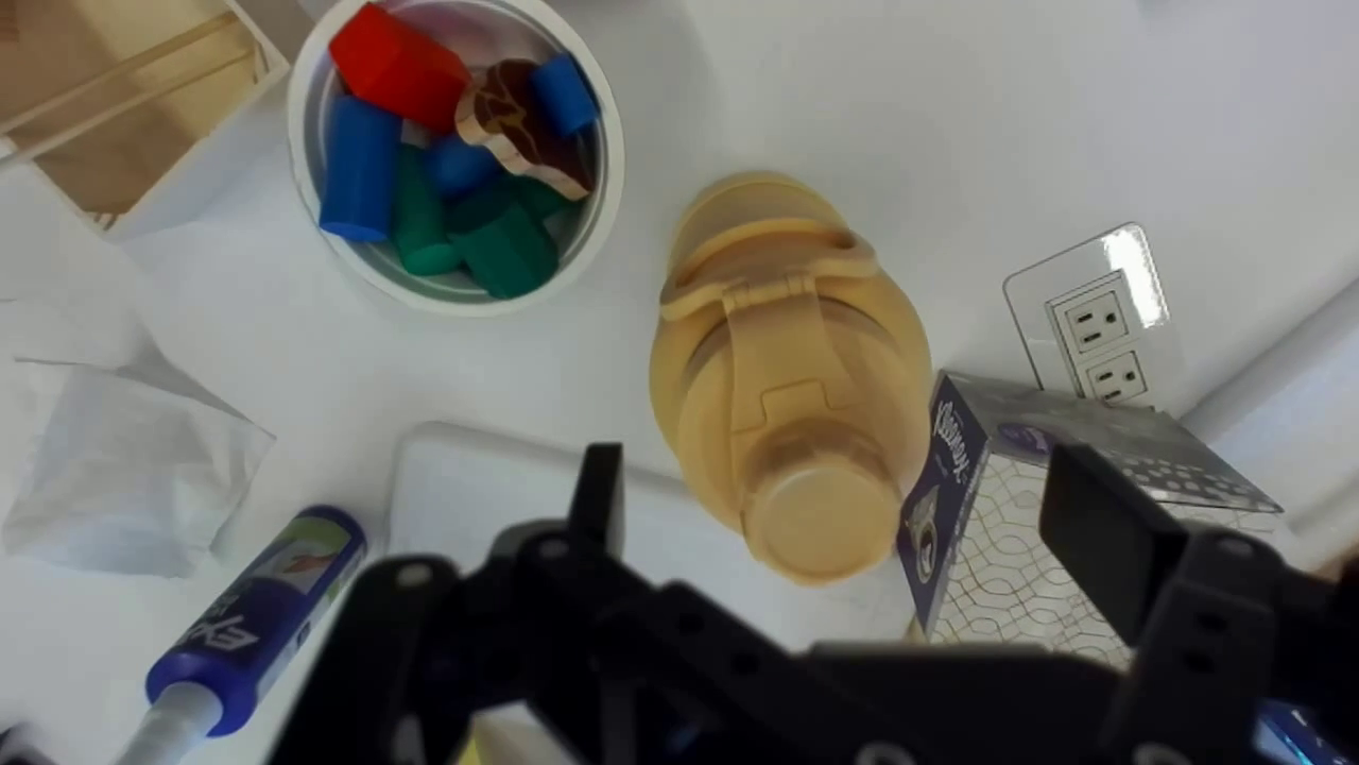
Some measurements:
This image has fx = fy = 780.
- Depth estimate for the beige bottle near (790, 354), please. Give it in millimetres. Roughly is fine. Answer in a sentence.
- The beige bottle near (790, 354) has a depth from the camera of 179 millimetres.
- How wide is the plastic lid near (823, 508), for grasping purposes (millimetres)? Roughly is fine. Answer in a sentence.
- Measured across, the plastic lid near (823, 508) comes to 33 millimetres.
